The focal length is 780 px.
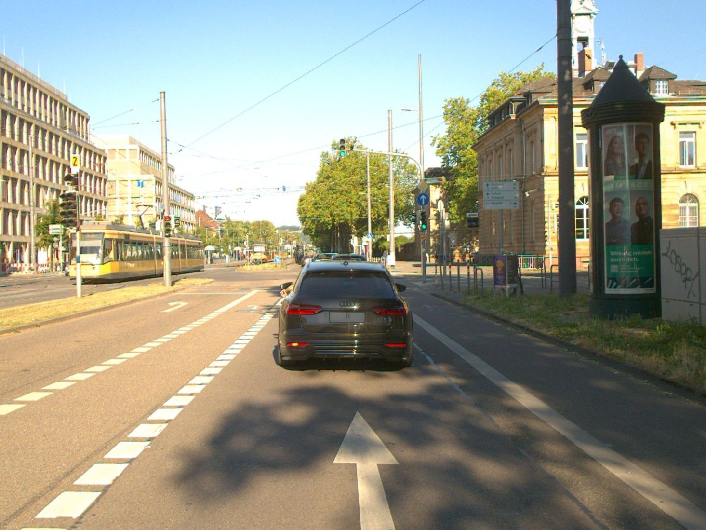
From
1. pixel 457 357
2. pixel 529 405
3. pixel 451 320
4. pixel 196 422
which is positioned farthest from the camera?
pixel 451 320

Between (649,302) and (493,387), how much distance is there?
8476mm

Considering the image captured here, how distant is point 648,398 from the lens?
843 cm

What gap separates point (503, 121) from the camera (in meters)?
57.1

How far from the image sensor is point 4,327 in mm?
14693

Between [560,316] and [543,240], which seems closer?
[560,316]

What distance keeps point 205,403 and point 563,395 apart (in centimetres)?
387

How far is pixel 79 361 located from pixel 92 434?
4527 mm

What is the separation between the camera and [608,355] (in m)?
11.2

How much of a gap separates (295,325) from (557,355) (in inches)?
175

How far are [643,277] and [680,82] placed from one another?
41.7 m

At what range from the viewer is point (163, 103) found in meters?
35.9

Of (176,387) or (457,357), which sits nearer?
(176,387)

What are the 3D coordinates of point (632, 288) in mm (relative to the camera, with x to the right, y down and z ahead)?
(5799, 458, 16307)

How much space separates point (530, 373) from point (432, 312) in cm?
942

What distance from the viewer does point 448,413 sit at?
764 cm

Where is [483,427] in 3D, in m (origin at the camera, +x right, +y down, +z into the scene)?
(1.18, 1.39, 7.05)

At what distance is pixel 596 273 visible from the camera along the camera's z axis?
664 inches

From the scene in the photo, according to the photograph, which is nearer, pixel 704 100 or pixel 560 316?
pixel 560 316

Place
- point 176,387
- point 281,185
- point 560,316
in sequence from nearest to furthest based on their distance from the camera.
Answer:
point 176,387 < point 560,316 < point 281,185

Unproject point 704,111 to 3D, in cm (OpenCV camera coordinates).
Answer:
(2272, -945, 5066)

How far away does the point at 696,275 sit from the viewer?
43.6 feet

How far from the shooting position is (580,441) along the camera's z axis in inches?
258
